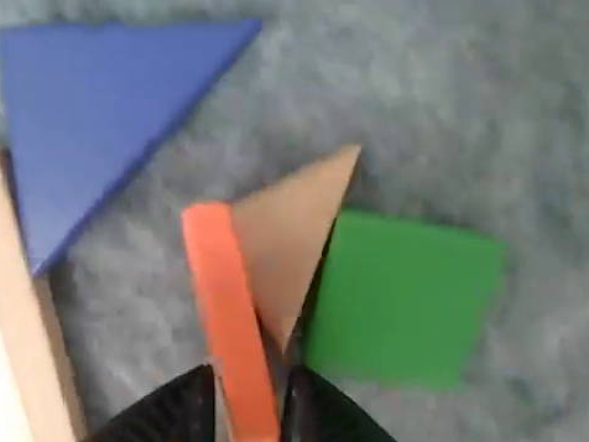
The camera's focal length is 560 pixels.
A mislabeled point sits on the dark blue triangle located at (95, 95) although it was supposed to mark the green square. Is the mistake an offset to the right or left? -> Left
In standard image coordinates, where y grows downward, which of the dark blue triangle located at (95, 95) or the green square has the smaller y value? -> The dark blue triangle
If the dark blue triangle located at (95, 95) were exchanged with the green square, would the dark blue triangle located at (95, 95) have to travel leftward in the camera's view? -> No
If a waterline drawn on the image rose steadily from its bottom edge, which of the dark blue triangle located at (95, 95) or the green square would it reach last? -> The dark blue triangle
